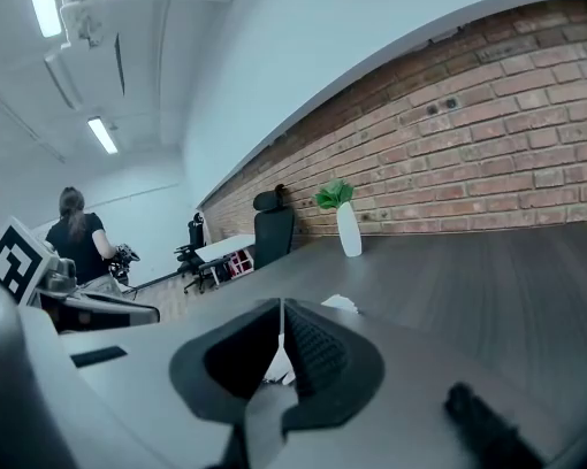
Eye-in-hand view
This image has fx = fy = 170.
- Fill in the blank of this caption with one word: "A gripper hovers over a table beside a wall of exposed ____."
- Brick
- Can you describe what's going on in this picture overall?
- A gripper with dark, pointed jaws is positioned over a gray tabletop in an office-like room. A white vase with green leaves stands farther along the table, near a brick wall. In the background there are office chairs, a white desk and a person with long hair tied back, facing away.
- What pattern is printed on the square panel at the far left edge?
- A black-and-white blocky marker pattern
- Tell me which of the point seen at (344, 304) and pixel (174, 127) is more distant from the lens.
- Pixel (174, 127).
